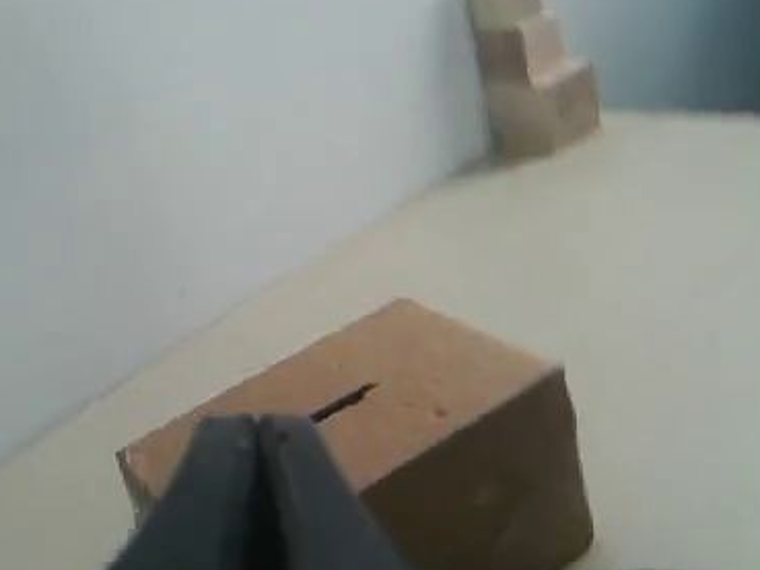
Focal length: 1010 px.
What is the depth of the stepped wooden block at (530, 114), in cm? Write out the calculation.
True span ≈ 11.7 cm
Endpoints: (492, 125), (599, 96)
Span in the image = √((599 − 492)² + (125 − 96)²) = 111 px
Depth = focal length × true span / span in the image = 1010 × 11.7 / 111 = 106.5 cm
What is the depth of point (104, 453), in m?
0.74
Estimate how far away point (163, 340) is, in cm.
85.8
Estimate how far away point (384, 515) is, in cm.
45.2
